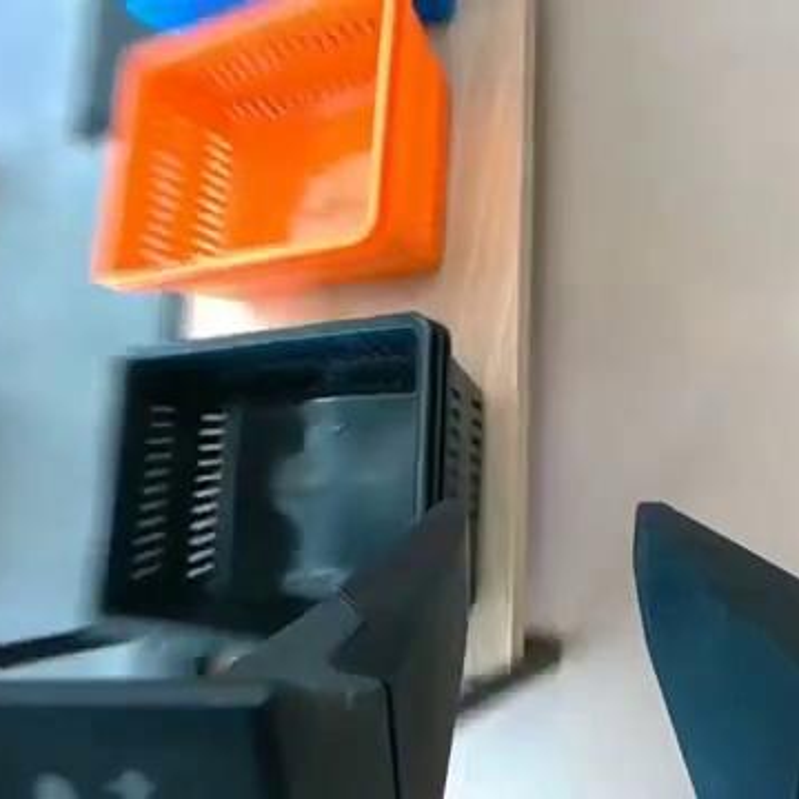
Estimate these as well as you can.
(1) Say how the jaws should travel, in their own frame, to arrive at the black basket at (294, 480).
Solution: left: 101 mm, down: 91 mm, forward: 206 mm
